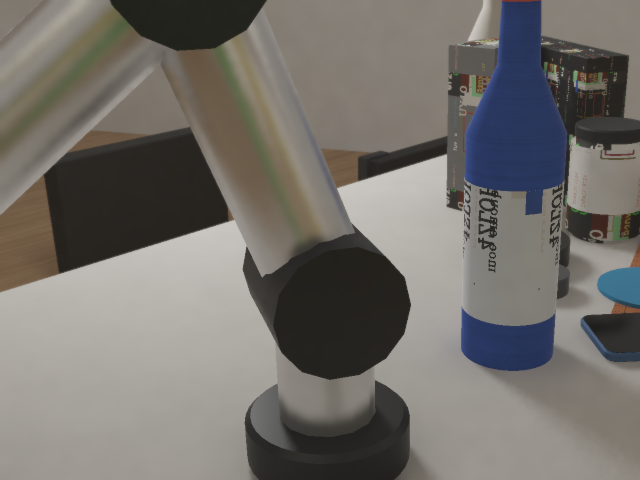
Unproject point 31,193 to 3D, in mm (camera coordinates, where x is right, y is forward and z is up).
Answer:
(-1204, 3504, 194)

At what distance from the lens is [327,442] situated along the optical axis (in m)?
0.527

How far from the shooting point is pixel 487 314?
66.4cm

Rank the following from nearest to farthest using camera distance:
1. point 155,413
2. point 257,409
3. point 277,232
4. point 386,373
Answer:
point 277,232 < point 257,409 < point 155,413 < point 386,373

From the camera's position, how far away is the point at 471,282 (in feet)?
2.196

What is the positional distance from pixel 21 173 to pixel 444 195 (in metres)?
0.754

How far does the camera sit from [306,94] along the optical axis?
399.0cm

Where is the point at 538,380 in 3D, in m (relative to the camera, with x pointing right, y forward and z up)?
(0.171, 0.657, -0.110)

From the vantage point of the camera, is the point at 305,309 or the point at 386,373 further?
the point at 386,373

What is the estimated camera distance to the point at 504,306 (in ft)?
2.149

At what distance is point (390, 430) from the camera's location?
537 millimetres

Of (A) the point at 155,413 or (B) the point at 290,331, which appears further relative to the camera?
(A) the point at 155,413

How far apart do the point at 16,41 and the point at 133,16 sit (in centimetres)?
6.6

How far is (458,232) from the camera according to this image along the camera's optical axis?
0.983 metres

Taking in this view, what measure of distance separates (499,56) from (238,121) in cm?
25.6

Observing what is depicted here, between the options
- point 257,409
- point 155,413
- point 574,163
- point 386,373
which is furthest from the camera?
point 574,163

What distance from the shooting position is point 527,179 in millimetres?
618

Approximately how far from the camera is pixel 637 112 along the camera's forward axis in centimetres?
336.9

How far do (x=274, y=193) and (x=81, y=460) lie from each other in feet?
0.823

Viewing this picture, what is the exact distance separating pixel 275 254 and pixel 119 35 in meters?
0.150

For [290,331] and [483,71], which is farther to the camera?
[483,71]

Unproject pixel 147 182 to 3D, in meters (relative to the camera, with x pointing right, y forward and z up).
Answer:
(-0.507, 2.468, 0.169)

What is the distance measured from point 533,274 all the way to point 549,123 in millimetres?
116
